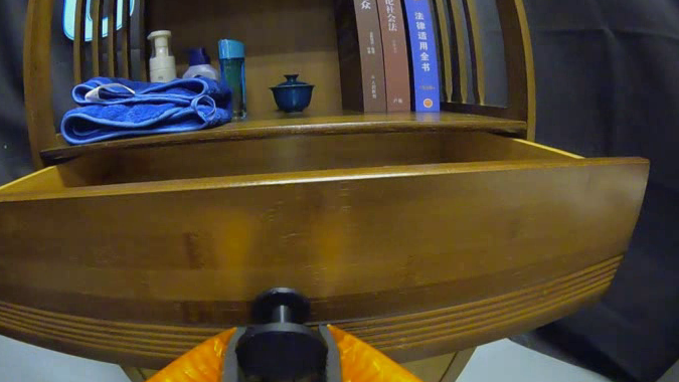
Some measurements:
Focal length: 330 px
From the camera, how far is the white pump bottle at (160, 59)? Use a full sentence.
Answer:
Seen from the camera, the white pump bottle at (160, 59) lies at a depth of 43.4 centimetres.
Farther one, the point at (391, 380) or the teal bottle at (232, 75)? Use a full sentence.
Answer:
For the point at (391, 380) versus the teal bottle at (232, 75), the deeper object is the teal bottle at (232, 75).
So is the folded blue towel at (143, 107) further from the camera than 40 centimetres, would you say? Reply YES or NO.
Answer:
NO
